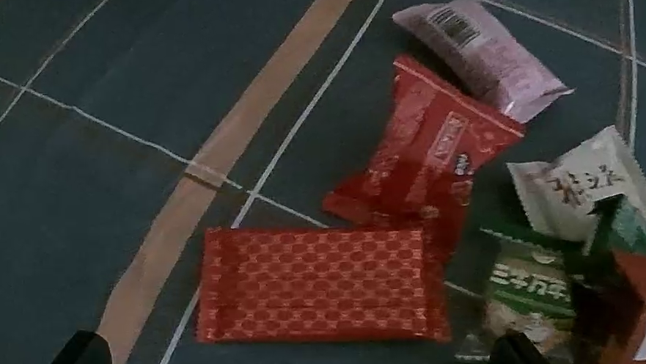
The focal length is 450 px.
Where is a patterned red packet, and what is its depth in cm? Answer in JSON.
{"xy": [268, 284], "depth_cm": 21.3}
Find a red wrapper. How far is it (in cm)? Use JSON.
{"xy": [439, 135], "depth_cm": 19.7}
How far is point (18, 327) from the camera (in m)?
0.225
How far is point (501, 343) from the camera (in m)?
0.098
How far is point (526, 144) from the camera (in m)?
0.237
